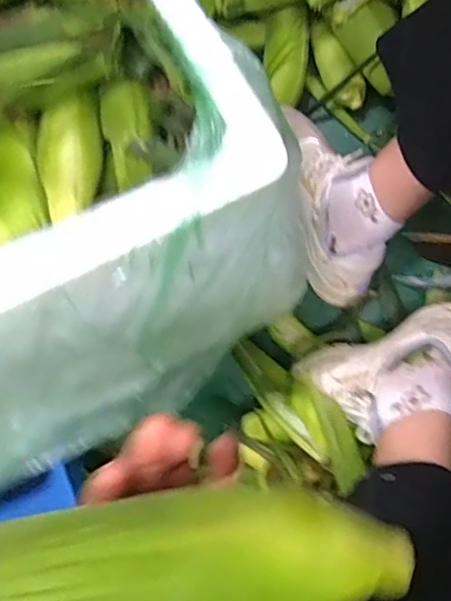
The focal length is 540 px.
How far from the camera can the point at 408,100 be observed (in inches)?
24.91

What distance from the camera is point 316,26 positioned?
0.63m

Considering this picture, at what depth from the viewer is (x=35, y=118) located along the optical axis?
51.6 centimetres

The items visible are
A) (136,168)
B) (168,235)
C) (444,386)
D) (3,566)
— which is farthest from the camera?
(444,386)

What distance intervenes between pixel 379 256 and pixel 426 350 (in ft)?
0.39

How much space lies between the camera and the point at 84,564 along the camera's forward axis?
220 mm

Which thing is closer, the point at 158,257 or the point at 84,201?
the point at 158,257

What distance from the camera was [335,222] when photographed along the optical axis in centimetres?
62.1

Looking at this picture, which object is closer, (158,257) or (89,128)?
(158,257)

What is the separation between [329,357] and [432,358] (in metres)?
0.14

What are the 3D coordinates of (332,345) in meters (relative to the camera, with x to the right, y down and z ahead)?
(0.139, 0.054, 0.704)

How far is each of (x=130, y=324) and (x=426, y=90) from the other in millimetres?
451

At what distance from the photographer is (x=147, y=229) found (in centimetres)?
34.8

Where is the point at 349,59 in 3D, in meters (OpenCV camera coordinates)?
(0.161, -0.316, 0.648)

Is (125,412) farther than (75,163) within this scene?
Yes

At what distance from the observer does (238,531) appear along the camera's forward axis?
24.0 cm

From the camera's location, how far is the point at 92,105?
1.656 ft

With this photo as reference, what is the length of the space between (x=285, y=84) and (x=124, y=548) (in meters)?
0.64

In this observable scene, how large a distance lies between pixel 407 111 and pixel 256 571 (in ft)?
1.90

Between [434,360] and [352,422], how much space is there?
0.11 metres

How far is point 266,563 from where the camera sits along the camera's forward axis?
0.24 metres

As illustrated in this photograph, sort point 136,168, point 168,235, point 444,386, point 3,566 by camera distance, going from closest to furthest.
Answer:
point 3,566, point 168,235, point 136,168, point 444,386

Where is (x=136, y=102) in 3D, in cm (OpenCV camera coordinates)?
(-8.3, -18.6, 49.3)
